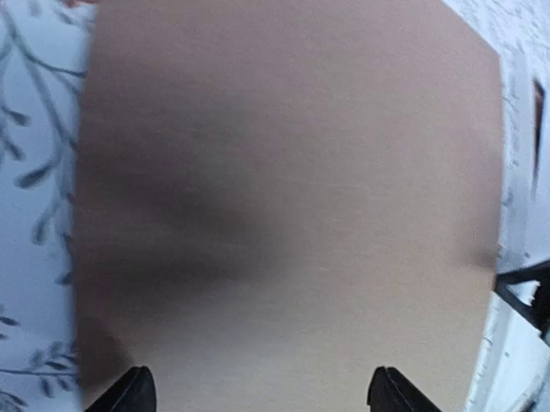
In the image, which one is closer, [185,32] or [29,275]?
[29,275]

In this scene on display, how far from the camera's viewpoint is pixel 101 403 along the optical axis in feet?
0.224

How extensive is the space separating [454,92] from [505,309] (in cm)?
23.1

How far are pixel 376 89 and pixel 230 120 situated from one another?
0.080 meters

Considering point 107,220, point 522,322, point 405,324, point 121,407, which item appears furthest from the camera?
point 522,322

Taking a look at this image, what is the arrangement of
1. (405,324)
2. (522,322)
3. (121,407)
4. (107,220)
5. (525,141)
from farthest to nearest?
(522,322)
(525,141)
(405,324)
(107,220)
(121,407)

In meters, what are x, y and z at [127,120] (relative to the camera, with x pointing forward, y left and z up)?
(0.097, 0.043, 0.025)

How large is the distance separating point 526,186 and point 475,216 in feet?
0.478

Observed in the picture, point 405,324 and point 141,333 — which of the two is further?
point 405,324

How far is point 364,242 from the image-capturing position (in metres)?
0.160

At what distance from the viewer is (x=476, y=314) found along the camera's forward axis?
252 millimetres

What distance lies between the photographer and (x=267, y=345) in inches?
5.20

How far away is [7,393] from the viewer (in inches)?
3.04

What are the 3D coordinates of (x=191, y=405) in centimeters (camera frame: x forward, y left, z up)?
(11.4, 3.0, -7.2)

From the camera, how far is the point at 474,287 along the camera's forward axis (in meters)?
0.242

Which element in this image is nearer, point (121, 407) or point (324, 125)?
point (121, 407)

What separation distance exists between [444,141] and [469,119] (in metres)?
0.042

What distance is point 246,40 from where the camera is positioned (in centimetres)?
11.8

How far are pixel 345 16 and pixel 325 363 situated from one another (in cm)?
15.7

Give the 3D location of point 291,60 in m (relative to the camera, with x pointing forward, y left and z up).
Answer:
(0.129, -0.007, 0.055)

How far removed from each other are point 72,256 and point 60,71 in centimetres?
5.3

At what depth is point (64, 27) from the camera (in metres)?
0.083

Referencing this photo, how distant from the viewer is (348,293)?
0.156m
